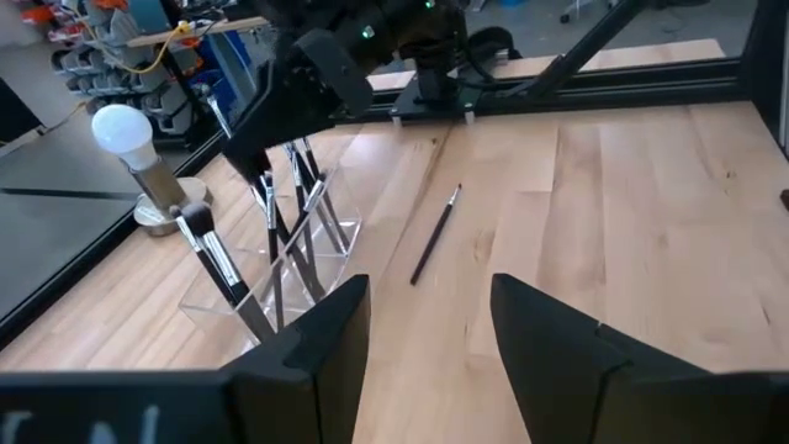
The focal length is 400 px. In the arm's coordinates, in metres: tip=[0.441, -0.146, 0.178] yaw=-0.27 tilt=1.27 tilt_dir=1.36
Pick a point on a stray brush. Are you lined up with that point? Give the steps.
Stray brush: pixel (435, 232)
Where the gripper would land if lowered vertically: below the image
Gap right in the image: about -0.005 m
Gap up in the image: about 0.232 m
Image right, in the arm's axes = (cos(yaw), sin(yaw)) = (cos(-0.27), sin(-0.27)) = (0.964, -0.267)
Image up, in the arm's axes = (-sin(yaw), cos(yaw)) = (0.267, 0.964)
Move = gap right * image right + gap up * image up = -0.005 * (0.964, -0.267) + 0.232 * (0.267, 0.964) = (0.057, 0.225) m
Target = tip + move = (0.441, -0.146) + (0.057, 0.225) = (0.498, 0.079) m
Distance to move = sqrt(0.057^2 + 0.225^2) = 0.232 m
Lined up (within 0.02 m)? 0.232 >= 0.02, so no
